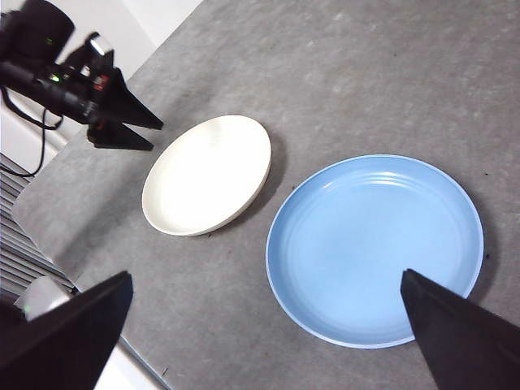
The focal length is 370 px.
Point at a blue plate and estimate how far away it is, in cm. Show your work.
Position in the image: (374, 247)
Opposite edges: (289, 315), (456, 182)
Apparent size = sqrt((456 - 289)^2 + (315 - 182)^2) = 213 px
Actual size: about 19.6 cm
Distance = focal length * actual size / apparent size = 370 * 19.6 / 213 = 34.0 cm
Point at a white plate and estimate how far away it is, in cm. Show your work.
Position in the image: (207, 172)
Opposite edges: (156, 228), (260, 124)
Apparent size = sqrt((260 - 156)^2 + (228 - 124)^2) = 147 px
Actual size: about 19.7 cm
Distance = focal length * actual size / apparent size = 370 * 19.7 / 147 = 49.6 cm
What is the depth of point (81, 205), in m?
0.619
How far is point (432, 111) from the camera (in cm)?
42.7
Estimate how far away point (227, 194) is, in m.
0.481
